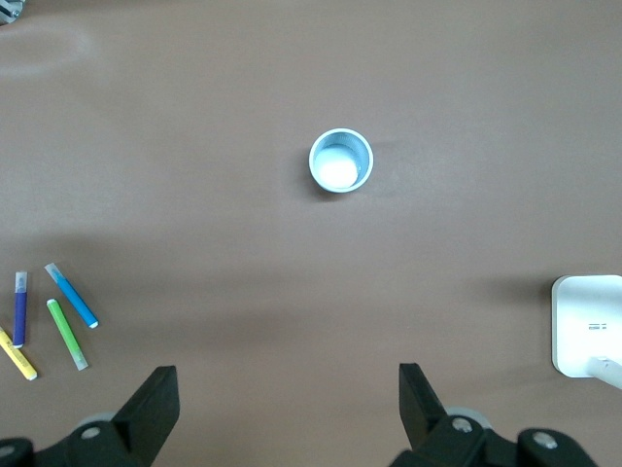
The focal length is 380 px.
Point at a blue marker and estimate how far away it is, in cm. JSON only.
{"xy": [63, 284], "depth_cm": 63.7}
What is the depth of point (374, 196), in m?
0.626
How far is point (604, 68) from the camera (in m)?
0.604
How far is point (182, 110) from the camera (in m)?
0.627
